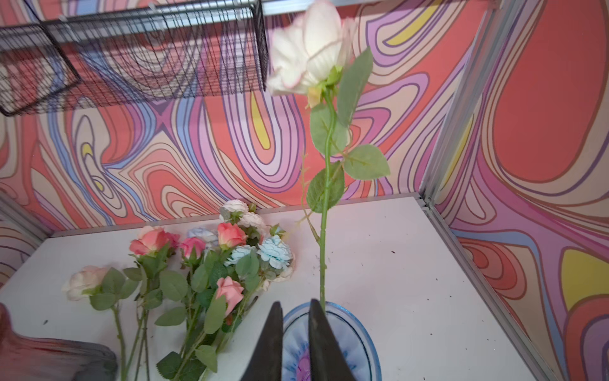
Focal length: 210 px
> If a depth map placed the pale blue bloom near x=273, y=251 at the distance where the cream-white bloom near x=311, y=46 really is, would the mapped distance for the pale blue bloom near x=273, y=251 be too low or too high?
too low
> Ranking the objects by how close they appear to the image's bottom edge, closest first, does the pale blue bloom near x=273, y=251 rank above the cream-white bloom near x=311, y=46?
yes
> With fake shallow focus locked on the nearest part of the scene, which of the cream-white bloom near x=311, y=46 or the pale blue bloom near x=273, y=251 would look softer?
the pale blue bloom
